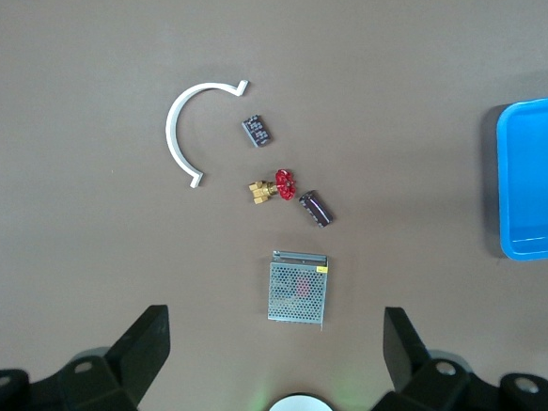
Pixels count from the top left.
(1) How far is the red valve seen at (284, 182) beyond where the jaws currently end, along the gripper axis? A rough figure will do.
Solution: About 0.43 m.
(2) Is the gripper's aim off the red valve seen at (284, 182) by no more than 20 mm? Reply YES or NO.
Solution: NO.
